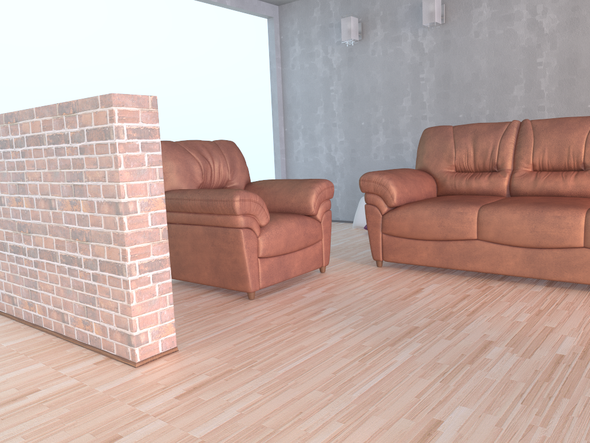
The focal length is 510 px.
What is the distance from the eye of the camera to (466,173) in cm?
372

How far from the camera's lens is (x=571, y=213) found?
271 centimetres

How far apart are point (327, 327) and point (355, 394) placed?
0.66 meters

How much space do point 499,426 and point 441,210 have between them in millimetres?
1815

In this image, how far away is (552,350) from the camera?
2005 mm

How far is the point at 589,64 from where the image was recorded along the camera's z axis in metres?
4.05

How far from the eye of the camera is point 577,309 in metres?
2.47

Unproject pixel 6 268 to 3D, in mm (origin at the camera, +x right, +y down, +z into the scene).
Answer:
(-1515, 246, 2679)

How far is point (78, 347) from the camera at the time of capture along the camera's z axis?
2.26 metres

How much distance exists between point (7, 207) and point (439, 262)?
2.46 m

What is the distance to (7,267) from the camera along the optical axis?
2664 mm

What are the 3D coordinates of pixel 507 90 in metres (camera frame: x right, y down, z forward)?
(1.85, -1.14, 4.46)

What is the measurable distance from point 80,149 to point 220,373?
1050 millimetres

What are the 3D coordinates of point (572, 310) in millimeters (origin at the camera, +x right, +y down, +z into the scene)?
(1334, 428, 2457)

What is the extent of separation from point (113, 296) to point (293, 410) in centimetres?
89

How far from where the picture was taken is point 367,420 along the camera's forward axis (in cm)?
155

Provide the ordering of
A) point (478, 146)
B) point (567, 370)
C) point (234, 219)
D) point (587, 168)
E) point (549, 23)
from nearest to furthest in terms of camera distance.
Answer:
point (567, 370) → point (234, 219) → point (587, 168) → point (478, 146) → point (549, 23)

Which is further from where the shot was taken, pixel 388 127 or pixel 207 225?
pixel 388 127

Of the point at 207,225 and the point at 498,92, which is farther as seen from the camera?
the point at 498,92

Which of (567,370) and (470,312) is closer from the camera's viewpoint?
(567,370)

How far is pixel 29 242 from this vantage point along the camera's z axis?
246cm

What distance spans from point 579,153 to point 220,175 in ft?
7.65

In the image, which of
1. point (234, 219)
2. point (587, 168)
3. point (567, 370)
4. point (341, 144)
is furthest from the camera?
point (341, 144)
